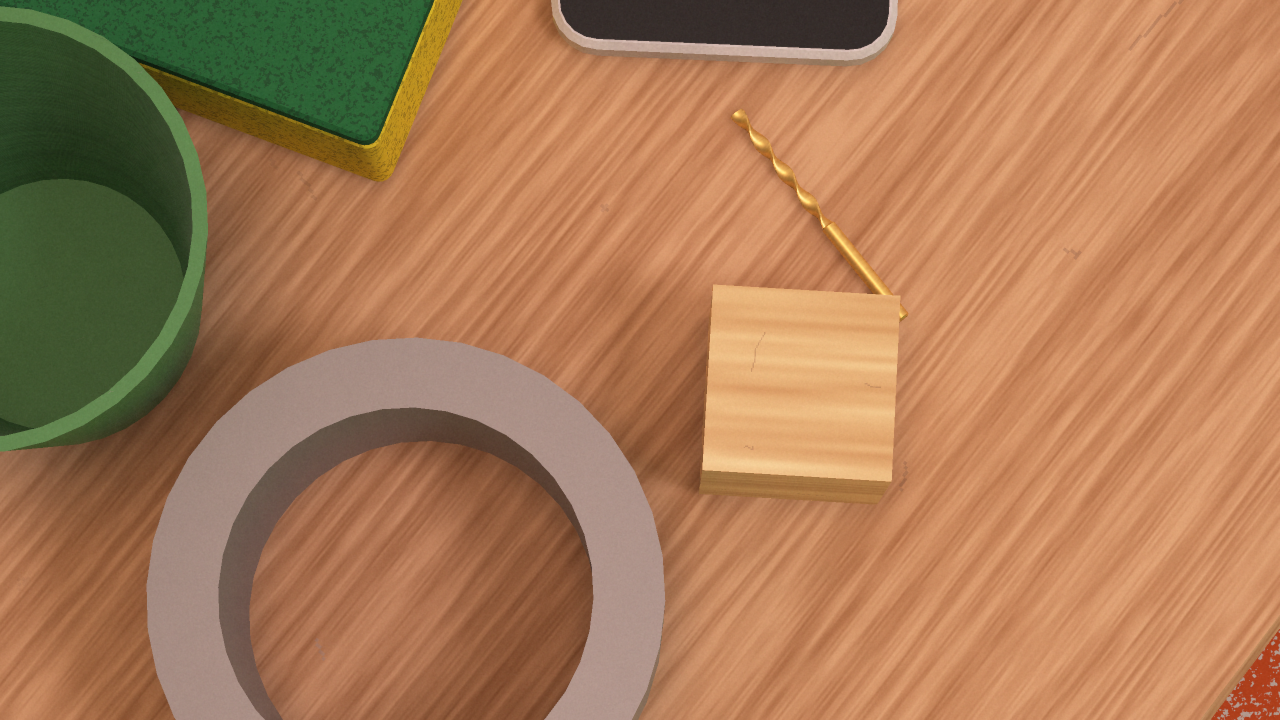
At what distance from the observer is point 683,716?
642 millimetres

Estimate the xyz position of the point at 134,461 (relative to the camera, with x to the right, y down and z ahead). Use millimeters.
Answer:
(-111, 22, 652)

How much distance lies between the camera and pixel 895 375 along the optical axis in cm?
61.5

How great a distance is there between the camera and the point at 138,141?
2.018 feet

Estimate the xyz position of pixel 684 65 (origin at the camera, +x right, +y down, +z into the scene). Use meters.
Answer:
(0.010, -0.066, 0.667)

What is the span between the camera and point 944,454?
2.138 ft

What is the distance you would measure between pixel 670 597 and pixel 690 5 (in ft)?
0.433

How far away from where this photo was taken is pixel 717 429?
61.3 centimetres

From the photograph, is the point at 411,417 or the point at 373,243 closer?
the point at 411,417

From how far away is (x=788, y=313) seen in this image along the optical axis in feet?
2.025

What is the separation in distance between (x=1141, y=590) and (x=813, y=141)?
0.404 ft

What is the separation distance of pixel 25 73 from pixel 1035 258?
0.223 meters

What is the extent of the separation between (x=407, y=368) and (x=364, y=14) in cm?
7.8

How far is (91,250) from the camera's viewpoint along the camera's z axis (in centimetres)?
65.6

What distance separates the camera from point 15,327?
653 millimetres

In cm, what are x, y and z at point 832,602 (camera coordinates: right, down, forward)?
(4.2, 5.3, 64.6)

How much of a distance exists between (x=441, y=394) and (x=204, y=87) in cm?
8.8

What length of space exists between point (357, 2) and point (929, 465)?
16.0 centimetres

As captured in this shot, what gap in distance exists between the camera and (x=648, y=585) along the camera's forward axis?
599 millimetres
